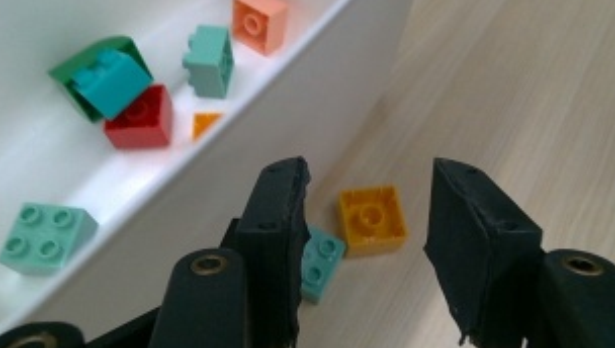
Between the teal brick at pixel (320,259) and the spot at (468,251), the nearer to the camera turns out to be the spot at (468,251).
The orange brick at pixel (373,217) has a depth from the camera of 24.0 centimetres.
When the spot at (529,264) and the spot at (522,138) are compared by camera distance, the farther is the spot at (522,138).
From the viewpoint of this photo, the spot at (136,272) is 11.3 centimetres away.
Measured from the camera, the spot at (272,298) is 7.8 centimetres away.
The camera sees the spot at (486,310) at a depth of 7.4 centimetres.
